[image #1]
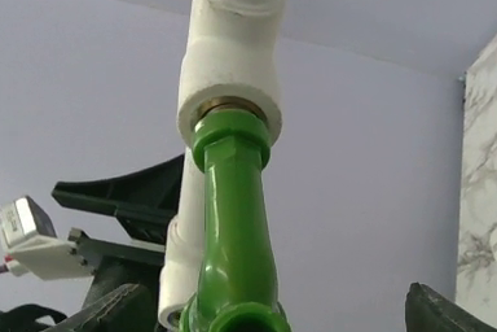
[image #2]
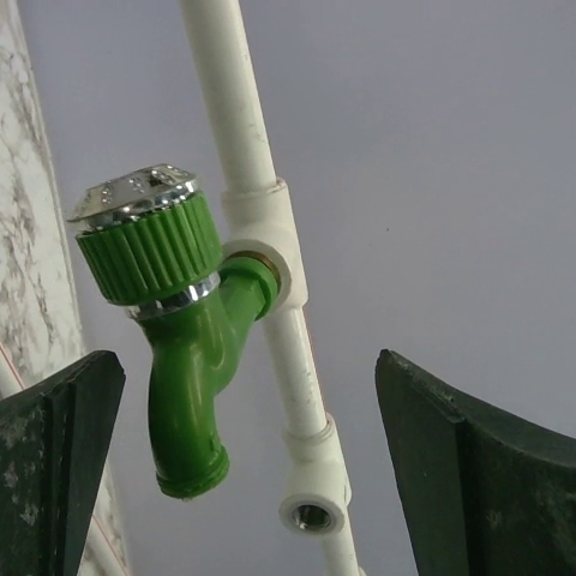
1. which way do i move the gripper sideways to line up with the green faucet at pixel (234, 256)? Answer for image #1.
left
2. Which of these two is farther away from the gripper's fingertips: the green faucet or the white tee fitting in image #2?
the white tee fitting
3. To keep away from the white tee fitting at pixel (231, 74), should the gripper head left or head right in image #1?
right
